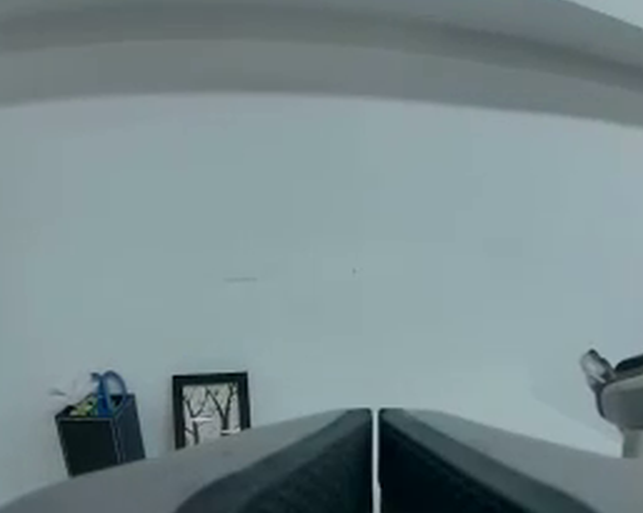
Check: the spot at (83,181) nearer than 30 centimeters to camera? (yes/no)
no

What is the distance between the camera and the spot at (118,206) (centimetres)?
54.0 centimeters

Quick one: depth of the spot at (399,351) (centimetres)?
60.8 centimeters

